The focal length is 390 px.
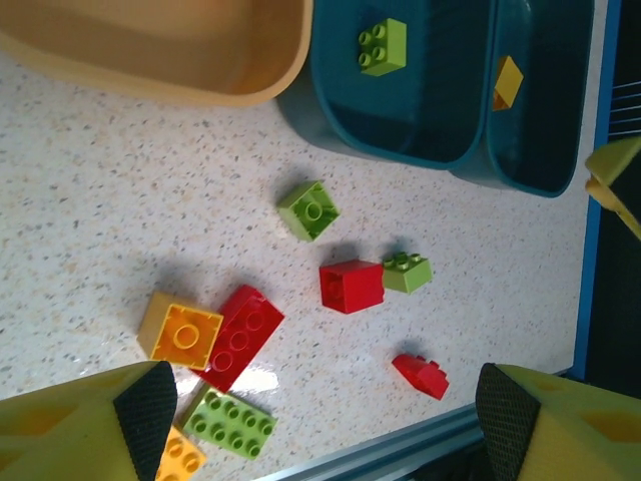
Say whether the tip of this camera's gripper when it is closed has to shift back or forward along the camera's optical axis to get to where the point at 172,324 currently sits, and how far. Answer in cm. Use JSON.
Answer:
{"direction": "forward", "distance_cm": 11.6}

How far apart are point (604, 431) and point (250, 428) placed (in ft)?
0.811

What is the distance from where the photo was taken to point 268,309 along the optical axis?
0.859 ft

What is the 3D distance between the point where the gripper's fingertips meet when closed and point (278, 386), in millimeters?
220

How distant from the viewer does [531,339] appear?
1.675 feet

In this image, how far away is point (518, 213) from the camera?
18.52 inches

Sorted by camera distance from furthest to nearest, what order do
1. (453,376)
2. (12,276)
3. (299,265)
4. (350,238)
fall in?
(453,376) > (350,238) > (299,265) > (12,276)

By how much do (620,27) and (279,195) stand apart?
676 mm

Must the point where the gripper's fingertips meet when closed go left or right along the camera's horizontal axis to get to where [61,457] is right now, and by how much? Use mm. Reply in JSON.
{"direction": "left", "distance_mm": 39}

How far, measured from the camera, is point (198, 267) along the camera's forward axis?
0.255m

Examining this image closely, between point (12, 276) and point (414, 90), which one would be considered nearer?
point (12, 276)

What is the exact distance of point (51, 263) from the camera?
20.9cm

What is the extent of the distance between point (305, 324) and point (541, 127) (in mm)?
340

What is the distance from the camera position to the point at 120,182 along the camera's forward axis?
22.5 cm

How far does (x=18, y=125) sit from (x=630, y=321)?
30.09 inches

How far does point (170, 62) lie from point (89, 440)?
8.89 inches

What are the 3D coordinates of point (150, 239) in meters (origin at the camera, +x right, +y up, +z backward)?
(-0.103, 0.000, -0.237)

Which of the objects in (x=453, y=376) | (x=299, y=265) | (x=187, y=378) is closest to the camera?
(x=187, y=378)

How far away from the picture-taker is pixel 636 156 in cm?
23.1

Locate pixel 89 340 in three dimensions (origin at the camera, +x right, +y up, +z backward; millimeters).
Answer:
(-133, -58, -222)

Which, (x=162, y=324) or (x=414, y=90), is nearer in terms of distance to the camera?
(x=162, y=324)

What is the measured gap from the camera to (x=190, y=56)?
0.239m

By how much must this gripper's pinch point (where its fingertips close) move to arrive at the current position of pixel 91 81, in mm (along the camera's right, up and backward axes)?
(-99, 102, -71)

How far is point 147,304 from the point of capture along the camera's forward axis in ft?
0.783

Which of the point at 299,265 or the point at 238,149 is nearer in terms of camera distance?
the point at 238,149

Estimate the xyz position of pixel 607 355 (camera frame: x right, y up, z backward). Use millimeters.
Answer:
(456, -183, -613)

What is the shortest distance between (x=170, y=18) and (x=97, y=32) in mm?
42
